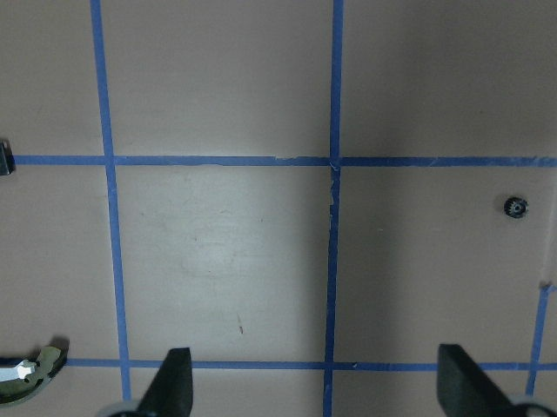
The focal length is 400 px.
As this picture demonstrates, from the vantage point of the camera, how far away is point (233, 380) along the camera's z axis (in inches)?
18.25

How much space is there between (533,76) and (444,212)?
0.161 meters

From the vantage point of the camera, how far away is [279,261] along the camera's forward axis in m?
0.438

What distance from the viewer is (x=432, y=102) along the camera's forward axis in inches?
16.04

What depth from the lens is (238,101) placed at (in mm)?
407

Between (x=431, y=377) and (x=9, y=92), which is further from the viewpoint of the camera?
(x=431, y=377)

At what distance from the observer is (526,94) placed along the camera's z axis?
40.6 cm

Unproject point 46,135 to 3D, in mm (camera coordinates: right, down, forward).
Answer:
(-243, -75, 414)

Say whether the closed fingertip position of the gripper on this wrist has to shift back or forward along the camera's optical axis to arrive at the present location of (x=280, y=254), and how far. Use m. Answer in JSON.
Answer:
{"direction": "forward", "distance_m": 0.276}

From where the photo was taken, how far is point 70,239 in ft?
1.424

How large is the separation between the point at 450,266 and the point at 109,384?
1.345ft

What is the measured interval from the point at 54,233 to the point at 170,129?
171mm

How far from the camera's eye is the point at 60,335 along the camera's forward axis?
0.455 meters

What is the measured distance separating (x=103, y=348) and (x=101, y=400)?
0.066m

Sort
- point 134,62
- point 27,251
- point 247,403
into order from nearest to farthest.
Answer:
point 134,62, point 27,251, point 247,403

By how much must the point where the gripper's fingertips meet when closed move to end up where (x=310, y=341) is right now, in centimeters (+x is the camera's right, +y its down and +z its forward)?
(2.0, 9.3, 29.5)

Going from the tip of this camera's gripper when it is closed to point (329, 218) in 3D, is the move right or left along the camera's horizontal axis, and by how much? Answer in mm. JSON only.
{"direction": "right", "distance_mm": 38}

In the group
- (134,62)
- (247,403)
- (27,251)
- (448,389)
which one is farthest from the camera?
(247,403)

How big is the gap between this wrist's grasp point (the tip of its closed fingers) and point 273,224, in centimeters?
27.4

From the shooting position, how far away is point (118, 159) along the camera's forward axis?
41.8cm

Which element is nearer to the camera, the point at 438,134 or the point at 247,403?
the point at 438,134

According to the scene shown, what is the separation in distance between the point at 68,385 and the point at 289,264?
0.971 feet

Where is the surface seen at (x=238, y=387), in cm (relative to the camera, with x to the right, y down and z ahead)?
(-5.0, 20.8, 46.5)

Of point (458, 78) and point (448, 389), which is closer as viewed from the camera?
point (448, 389)

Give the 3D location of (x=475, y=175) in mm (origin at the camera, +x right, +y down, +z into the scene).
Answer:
(202, -34, 421)

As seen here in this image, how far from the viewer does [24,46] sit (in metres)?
0.398

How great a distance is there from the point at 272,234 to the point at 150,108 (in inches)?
7.16
